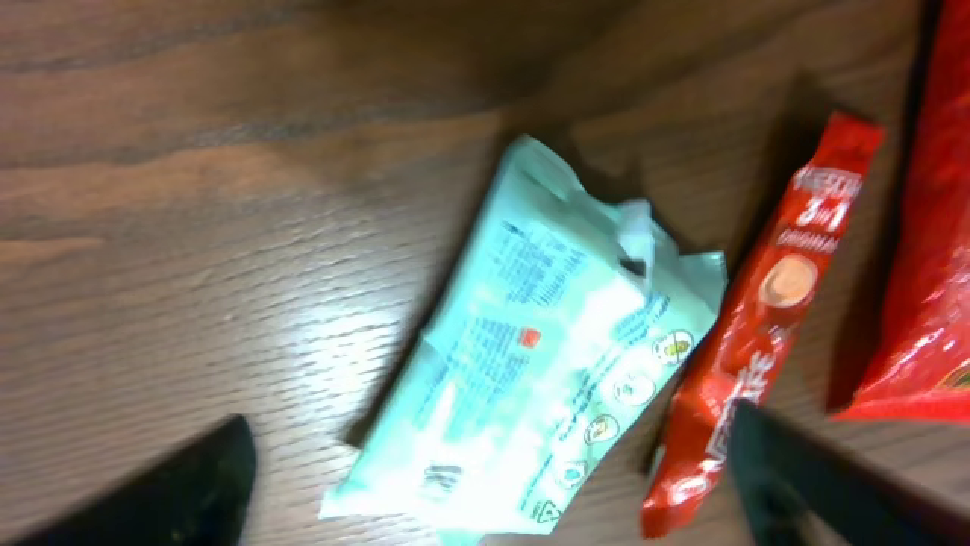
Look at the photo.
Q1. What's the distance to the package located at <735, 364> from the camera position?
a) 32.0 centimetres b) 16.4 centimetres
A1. b

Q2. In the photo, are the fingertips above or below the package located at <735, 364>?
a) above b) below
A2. b

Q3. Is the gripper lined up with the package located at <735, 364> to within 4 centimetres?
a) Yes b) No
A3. b

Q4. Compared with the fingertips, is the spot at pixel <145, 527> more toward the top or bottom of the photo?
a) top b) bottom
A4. b

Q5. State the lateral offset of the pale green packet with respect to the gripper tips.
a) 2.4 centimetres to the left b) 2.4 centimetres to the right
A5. b

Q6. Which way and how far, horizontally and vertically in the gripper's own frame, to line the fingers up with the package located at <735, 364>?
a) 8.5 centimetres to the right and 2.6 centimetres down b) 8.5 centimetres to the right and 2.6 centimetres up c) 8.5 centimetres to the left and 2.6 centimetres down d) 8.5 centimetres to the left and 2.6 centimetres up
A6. a

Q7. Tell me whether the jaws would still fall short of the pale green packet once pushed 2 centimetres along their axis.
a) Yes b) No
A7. a

